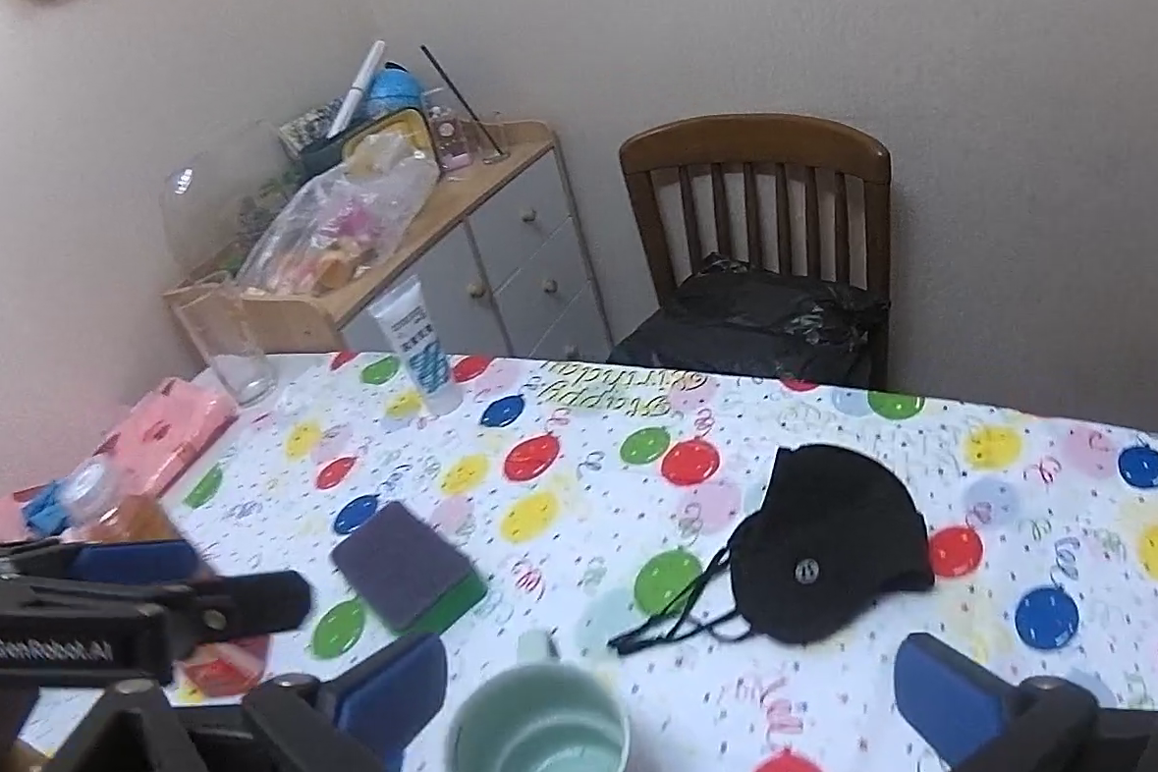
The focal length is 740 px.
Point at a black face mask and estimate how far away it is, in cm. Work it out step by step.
Location: (823, 552)
Endpoints: (663, 609), (909, 494)
Apparent span = √((909 − 663)² + (609 − 494)²) = 272 px
Physical span ≈ 16.2 cm
Depth = focal length × physical span ÷ apparent span = 740 × 16.2 ÷ 272 = 44.1 cm
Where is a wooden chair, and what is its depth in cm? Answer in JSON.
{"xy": [759, 243], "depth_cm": 116.4}
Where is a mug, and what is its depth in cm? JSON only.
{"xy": [543, 768], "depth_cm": 34.6}
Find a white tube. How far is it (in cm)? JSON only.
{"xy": [420, 356], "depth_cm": 58.5}
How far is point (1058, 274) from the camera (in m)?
1.035
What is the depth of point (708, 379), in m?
0.582
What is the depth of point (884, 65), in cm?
91.5
